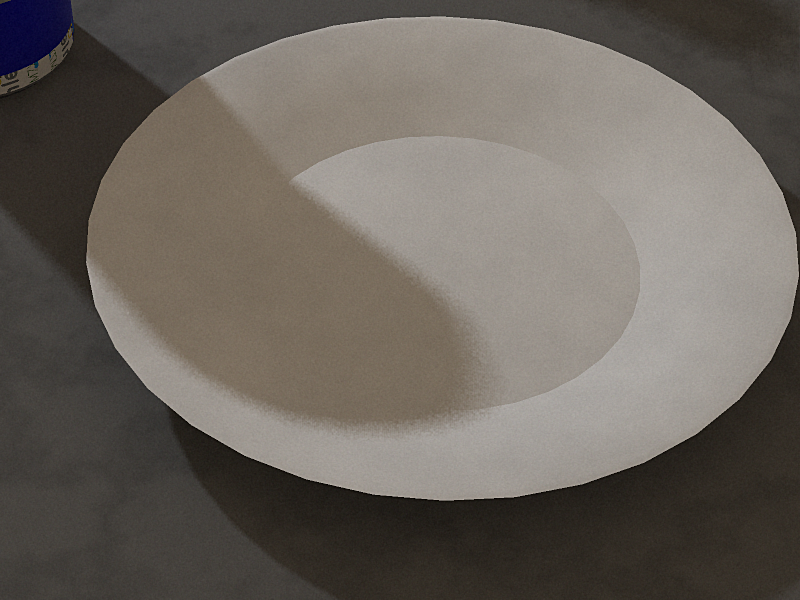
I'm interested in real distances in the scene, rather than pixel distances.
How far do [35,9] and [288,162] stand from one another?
106mm

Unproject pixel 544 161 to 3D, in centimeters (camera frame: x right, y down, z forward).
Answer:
(5.0, -4.8, 67.0)

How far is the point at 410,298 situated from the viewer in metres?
0.620

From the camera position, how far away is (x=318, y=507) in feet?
1.847

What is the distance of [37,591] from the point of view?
0.540 meters

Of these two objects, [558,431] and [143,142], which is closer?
[558,431]

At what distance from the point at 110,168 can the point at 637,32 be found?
8.51 inches

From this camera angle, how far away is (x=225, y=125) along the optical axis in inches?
26.21

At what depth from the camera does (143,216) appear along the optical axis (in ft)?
2.065

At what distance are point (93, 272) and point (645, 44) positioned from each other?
0.242m

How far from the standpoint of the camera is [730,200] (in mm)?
639

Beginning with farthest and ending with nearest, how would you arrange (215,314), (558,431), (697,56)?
1. (697,56)
2. (215,314)
3. (558,431)

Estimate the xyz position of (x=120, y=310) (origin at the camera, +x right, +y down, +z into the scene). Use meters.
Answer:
(-0.086, 0.003, 0.593)

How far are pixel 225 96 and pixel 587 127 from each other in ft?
0.418

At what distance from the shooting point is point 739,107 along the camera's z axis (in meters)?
0.700

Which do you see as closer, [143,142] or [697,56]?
[143,142]

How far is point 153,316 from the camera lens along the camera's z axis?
1.957ft
